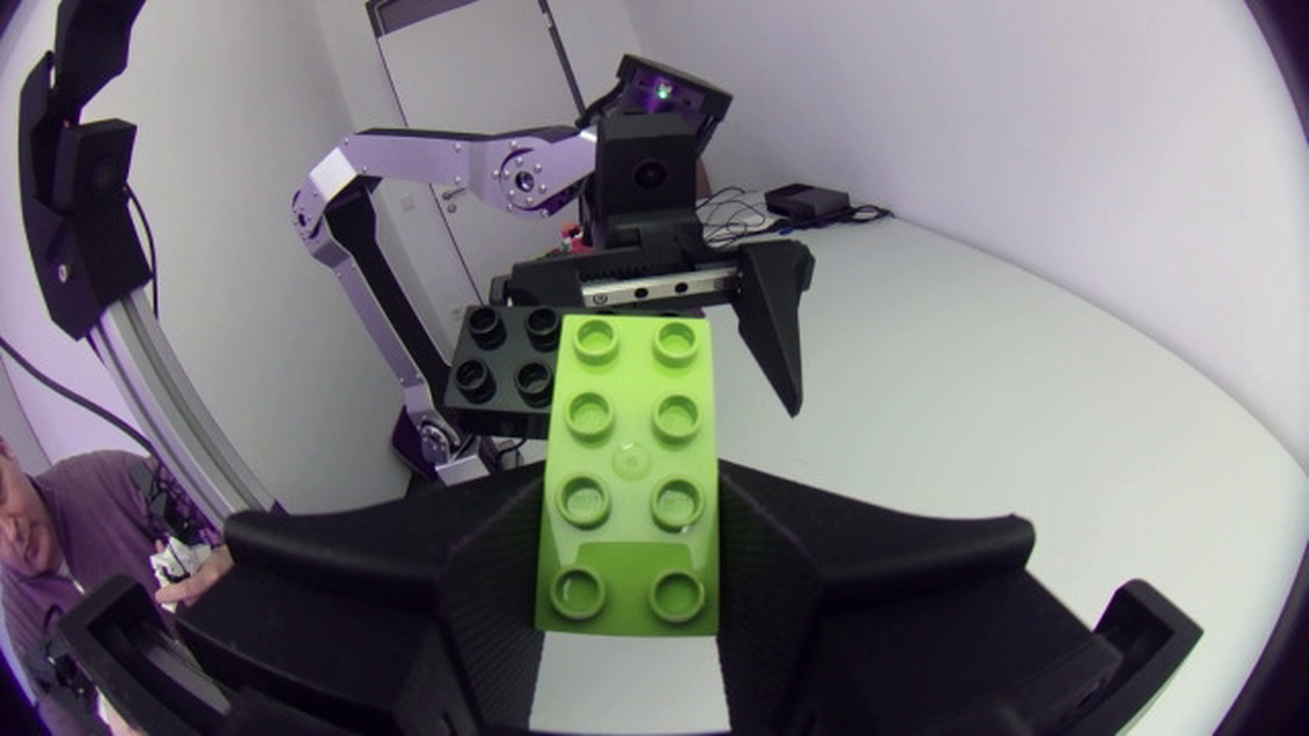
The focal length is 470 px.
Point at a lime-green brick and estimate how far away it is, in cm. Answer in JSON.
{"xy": [628, 514], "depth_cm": 8.6}
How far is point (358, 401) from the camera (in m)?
1.620
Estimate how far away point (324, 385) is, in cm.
143.4
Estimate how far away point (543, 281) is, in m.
0.204
